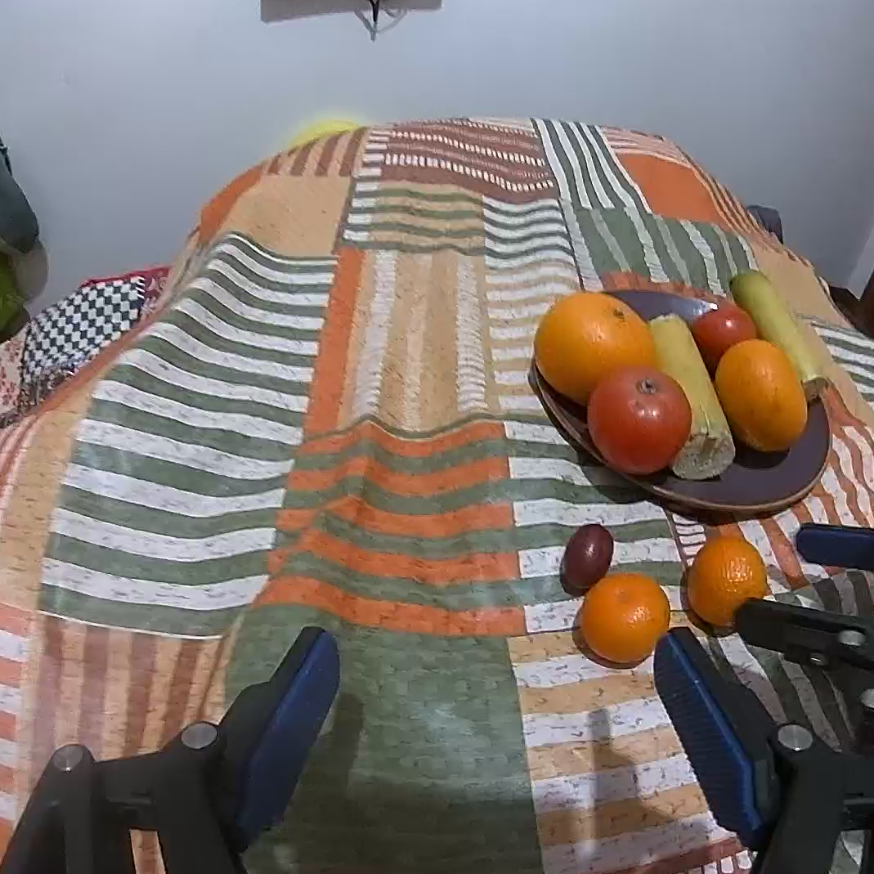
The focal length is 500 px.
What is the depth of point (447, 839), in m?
0.132
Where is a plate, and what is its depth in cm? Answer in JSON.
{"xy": [763, 481], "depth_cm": 24.8}
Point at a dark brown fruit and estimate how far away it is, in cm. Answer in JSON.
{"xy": [585, 559], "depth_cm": 19.7}
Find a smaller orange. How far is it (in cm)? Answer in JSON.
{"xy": [626, 607], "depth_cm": 17.4}
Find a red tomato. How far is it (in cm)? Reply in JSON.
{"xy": [640, 415], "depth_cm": 20.5}
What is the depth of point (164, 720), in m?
0.153
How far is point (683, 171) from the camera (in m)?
0.525
